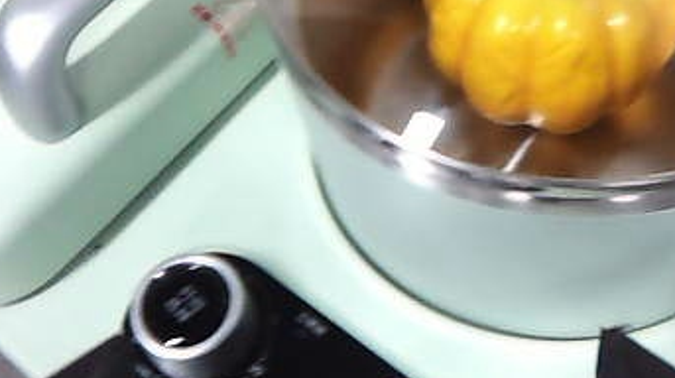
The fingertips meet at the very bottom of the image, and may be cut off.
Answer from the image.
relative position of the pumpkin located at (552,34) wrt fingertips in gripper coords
You'd move 2.2 inches to the right, 0.4 inches up and 5.9 inches forward.
